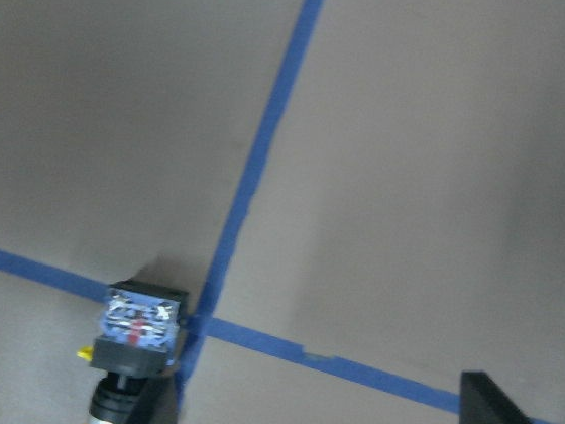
Need depth of the spot at pixel x=384, y=298 from the camera.
~0.239 meters

how far is the spot at pixel x=384, y=298 from the spot at pixel x=168, y=228 in real life
~0.115 meters

Report the point-to-point distance between the spot at pixel x=28, y=34 and the spot at pixel x=366, y=369.
~0.241 meters

I'd like the distance from the camera to the spot at pixel x=250, y=229.
~0.238 meters

I want to know how far the spot at pixel x=366, y=369 is from the camera.
~0.240 meters

How far is the spot at pixel x=263, y=332 from where the picture was taken?
~0.239 meters

